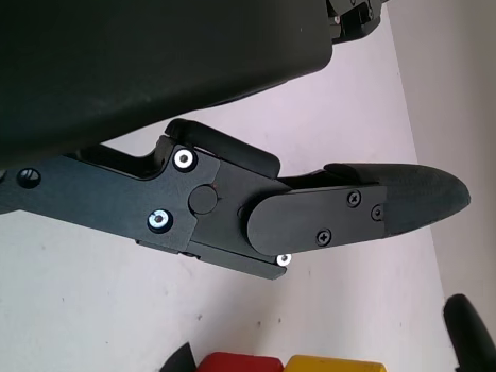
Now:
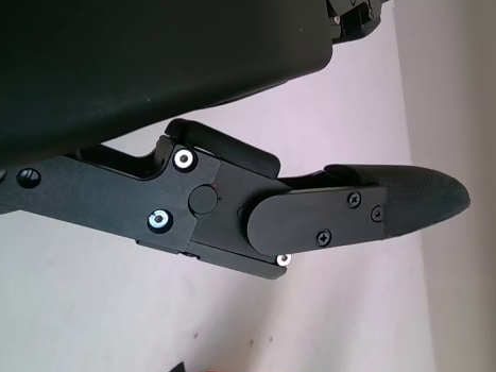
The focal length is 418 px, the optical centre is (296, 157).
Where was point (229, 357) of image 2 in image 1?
[237, 338]
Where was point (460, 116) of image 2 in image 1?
[460, 89]
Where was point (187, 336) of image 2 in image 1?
[191, 317]
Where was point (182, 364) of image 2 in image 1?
[187, 344]
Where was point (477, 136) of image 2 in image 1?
[478, 108]
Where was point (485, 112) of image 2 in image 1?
[485, 82]
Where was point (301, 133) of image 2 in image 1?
[295, 113]
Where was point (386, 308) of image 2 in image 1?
[397, 286]
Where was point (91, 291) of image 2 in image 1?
[89, 275]
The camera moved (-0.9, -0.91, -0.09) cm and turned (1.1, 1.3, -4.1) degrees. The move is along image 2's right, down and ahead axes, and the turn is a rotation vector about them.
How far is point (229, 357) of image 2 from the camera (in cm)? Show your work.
Same point in image 1: (237, 338)
Lens distortion: small
Without the rotation = (237, 338) rotated by (-1.1, -1.3, 4.1) degrees = (213, 343)
Shift in x = 213 - 229 = -16 px
Pixels from centre = 213 - 296 = -83 px
Depth = (focal length * move right - pixels from centre * move ahead) / shift = (418 * (-0.9) - (-83) * (-0.09)) / (-16) = (-376.2 - 7.47) / (-16) = -383.67 / (-16) = 24.0 cm
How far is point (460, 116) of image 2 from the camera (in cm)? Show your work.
Same point in image 1: (460, 89)
Lens distortion: small
Without the rotation = (460, 89) rotated by (-1.1, -1.3, 4.1) degrees = (453, 109)
Shift in x = 453 - 460 = -7 px, too small to triangulate
Depth ~ 52.5 cm
